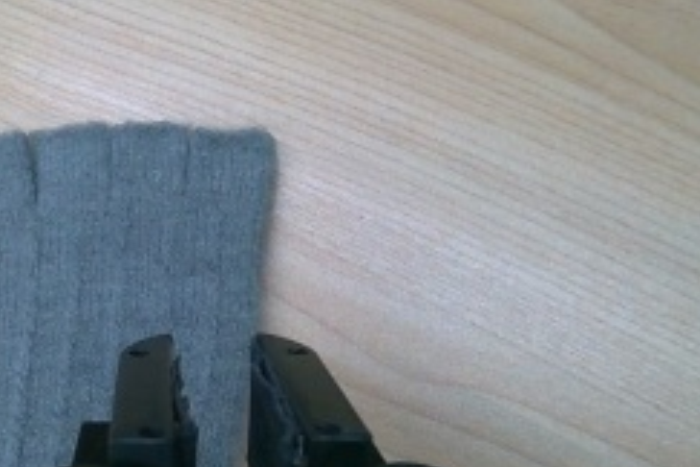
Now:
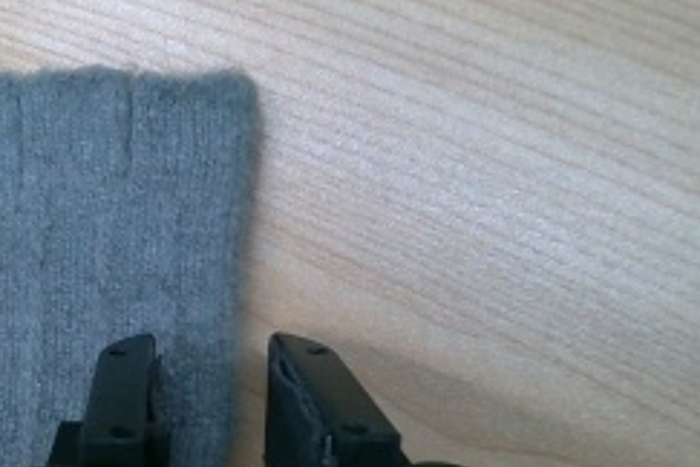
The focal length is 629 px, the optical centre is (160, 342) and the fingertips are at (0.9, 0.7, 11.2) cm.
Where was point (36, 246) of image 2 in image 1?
[119, 238]
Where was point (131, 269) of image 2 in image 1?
[186, 255]
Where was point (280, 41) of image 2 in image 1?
[290, 112]
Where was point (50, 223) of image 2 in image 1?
[129, 223]
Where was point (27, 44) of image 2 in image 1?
[111, 105]
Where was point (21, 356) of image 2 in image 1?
[107, 311]
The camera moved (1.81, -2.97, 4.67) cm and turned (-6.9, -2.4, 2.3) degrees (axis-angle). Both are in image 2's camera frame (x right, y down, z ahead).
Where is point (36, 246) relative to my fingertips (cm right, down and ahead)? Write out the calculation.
In image 1: (119, 238)
Lens distortion: small
Without the rotation = (119, 238) rotated by (6.9, 2.4, -2.3) degrees = (139, 160)
Parallax in x = 139 - 36 = 103 px
Pixels from centre = 139 - 160 = -21 px
Depth = (focal length * move right - pixels from centre * move ahead) / parallax = (629 * 1.81 - (-21) * 4.67) / 103 = (1138.49 - (-98.07)) / 103 = 1236.56 / 103 = 12.0 cm
Right of the camera = (x - centre x) * depth / focal length = (36 - 160) * 12.0 / 629 = -2.4 cm
Down from the camera = (y - centre y) * depth / focal length = (246 - 342) * 12.0 / 629 = -1.8 cm
From the fingertips = (right, down, depth) - fingertips = (-2.4, -1.8, 12.0) - (0.9, 0.7, 11.2) = (-3.3, -2.5, 0.8) cm
Between the fingers? no
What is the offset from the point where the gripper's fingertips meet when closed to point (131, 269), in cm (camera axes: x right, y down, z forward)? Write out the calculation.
In image 1: (186, 255)
Lens distortion: small
Without the rotation = (186, 255) rotated by (6.9, 2.4, -2.3) degrees = (208, 174)
Parallax in y = 174 - 269 = -95 px
Pixels from centre = 174 - 342 = -168 px
Depth = (focal length * move down - pixels from centre * move ahead) / parallax = (629 * (-2.97) - (-168) * 4.67) / (-95) = (-1868.13 - (-784.56)) / (-95) = -1083.57 / (-95) = 11.4 cm
Right of the camera = (x - centre x) * depth / focal length = (131 - 160) * 11.4 / 629 = -0.5 cm
Down from the camera = (y - centre y) * depth / focal length = (269 - 342) * 11.4 / 629 = -1.3 cm
From the fingertips = (right, down, depth) - fingertips = (-0.5, -1.3, 11.4) - (0.9, 0.7, 11.2) = (-1.4, -2.0, 0.2) cm
Between the fingers? no
